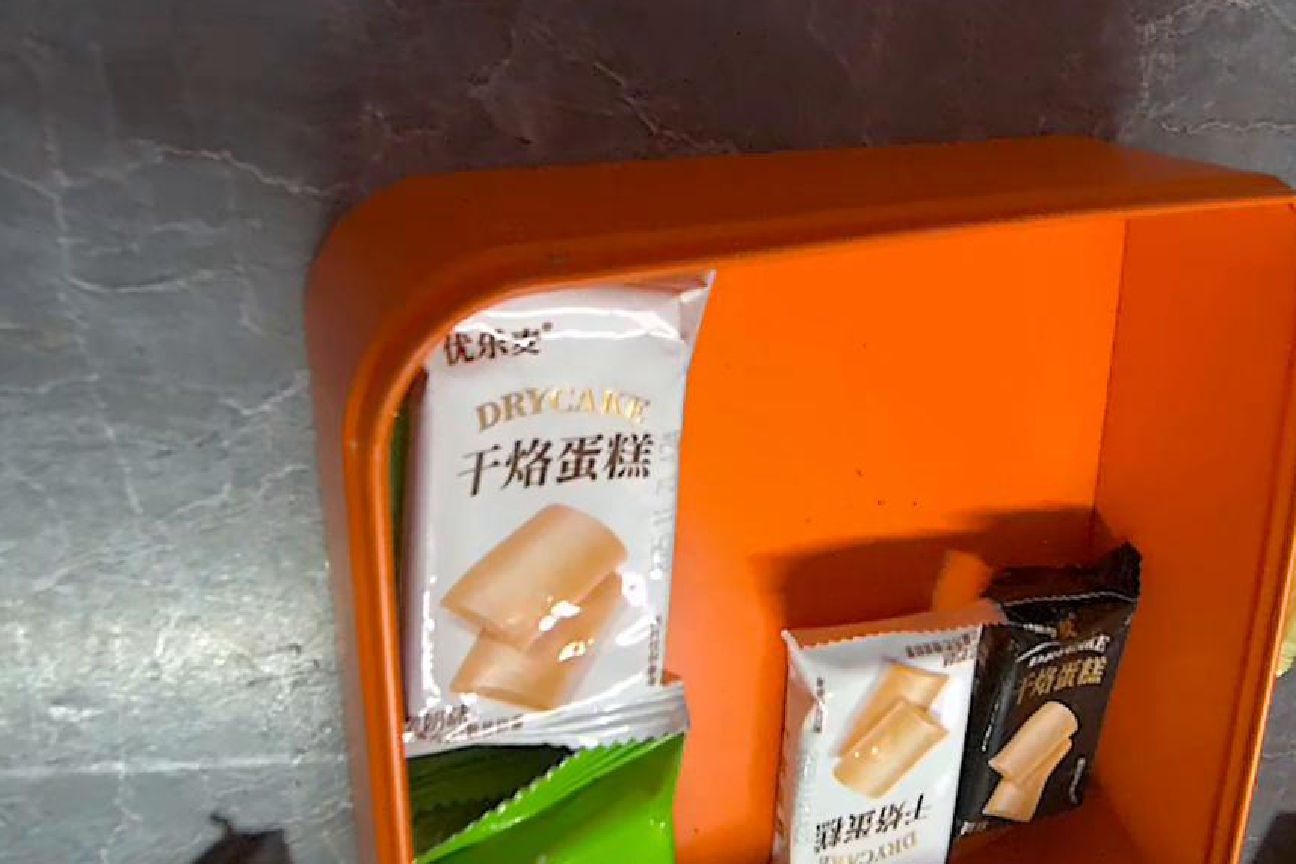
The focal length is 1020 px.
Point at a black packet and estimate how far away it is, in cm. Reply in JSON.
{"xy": [1050, 654], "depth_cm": 24.6}
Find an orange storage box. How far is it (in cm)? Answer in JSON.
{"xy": [1009, 333], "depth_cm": 24.0}
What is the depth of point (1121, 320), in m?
0.254
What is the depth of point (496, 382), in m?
0.149
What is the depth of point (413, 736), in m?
0.159
